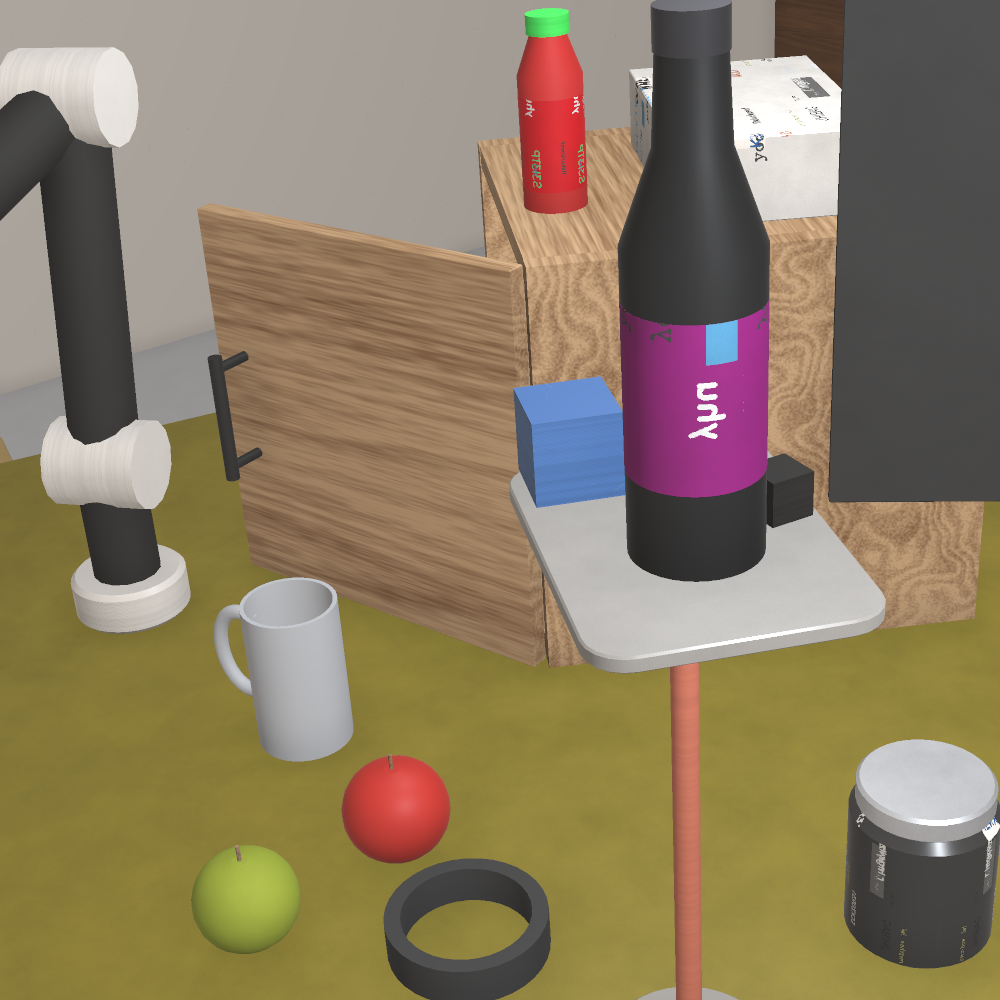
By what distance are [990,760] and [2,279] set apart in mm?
3163

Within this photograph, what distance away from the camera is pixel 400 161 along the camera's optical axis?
4358 millimetres

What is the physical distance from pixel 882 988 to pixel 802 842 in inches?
5.04

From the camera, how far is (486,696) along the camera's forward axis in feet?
3.888

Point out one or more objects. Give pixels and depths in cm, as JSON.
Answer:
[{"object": "bottle", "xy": [694, 318], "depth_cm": 64.0}]

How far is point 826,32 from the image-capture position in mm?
4856

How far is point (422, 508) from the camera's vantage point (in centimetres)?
121.4

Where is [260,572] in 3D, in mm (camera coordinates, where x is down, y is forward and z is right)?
(60, 1365, -197)

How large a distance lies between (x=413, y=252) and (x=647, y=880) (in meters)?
0.437

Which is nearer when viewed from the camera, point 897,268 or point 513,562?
point 897,268

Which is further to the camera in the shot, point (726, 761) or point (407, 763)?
point (726, 761)

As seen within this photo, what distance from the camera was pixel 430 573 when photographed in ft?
4.062

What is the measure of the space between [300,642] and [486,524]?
0.170 m

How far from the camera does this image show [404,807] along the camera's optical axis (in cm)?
99.6

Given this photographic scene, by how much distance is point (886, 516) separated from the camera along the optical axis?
3.892 ft

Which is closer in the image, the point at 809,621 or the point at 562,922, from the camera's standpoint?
the point at 809,621

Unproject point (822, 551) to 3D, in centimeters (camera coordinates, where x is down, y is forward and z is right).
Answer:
(2.2, 71.0, 13.8)

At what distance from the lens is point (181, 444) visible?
159.5cm
